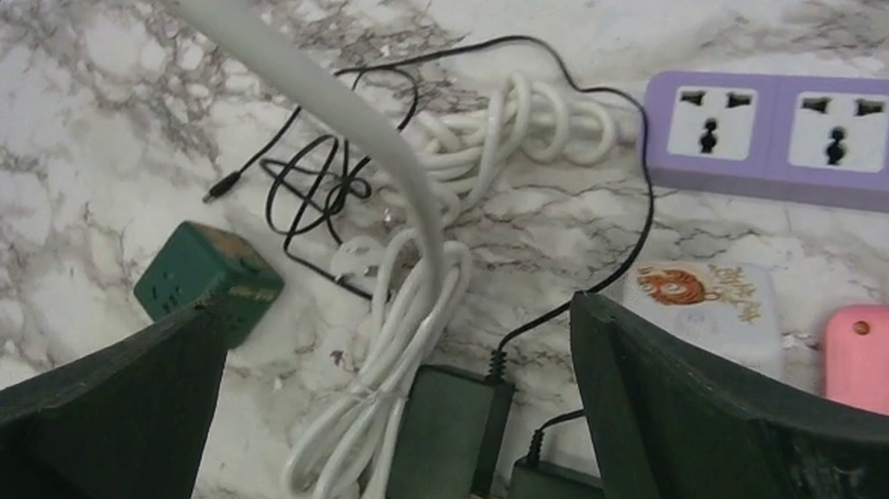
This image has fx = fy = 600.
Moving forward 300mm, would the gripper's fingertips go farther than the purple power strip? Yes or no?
yes
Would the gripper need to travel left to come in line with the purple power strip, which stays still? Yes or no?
no
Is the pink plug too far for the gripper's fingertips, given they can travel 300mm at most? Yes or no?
no
